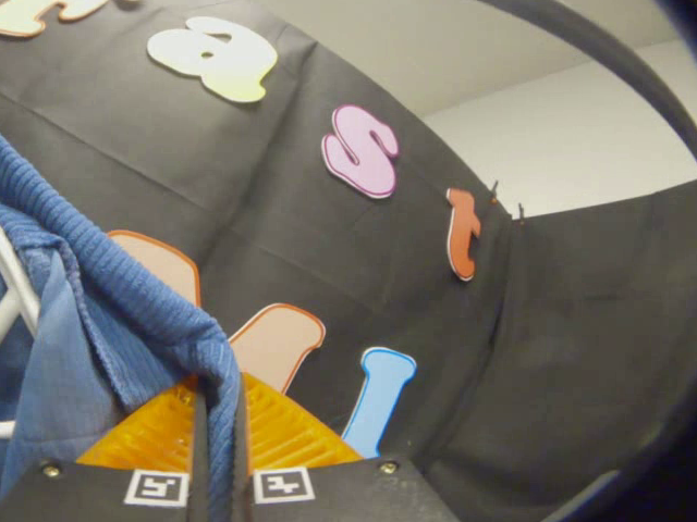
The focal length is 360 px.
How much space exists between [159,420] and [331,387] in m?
0.455

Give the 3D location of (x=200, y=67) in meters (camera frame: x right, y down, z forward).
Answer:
(-0.217, -0.366, 0.459)

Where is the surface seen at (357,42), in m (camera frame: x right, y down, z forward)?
(0.165, -1.265, 1.530)

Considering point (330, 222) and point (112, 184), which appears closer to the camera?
point (112, 184)

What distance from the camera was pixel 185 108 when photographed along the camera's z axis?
0.422 meters

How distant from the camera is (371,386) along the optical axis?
1.901 ft

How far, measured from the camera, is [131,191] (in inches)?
13.45

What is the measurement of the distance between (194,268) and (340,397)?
33.1 centimetres

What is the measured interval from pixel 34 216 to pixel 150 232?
249mm

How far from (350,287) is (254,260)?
0.598 ft

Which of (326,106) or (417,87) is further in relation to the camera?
(417,87)

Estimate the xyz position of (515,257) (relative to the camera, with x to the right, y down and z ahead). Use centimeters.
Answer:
(58.2, 0.1, 109.7)

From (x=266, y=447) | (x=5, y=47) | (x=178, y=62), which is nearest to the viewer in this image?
(x=266, y=447)

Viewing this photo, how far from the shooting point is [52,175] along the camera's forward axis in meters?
0.273

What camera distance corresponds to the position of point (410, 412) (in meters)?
0.647

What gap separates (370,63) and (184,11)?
146.0 cm

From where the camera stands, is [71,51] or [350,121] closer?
[71,51]

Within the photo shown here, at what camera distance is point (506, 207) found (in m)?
1.286

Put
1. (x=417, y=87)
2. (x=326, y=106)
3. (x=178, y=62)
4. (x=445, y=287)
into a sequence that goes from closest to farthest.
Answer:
(x=178, y=62) → (x=326, y=106) → (x=445, y=287) → (x=417, y=87)

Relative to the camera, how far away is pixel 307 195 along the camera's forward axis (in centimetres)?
55.1

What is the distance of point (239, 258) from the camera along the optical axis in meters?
0.436

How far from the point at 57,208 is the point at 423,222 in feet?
2.373

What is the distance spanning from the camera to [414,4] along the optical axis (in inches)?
49.70
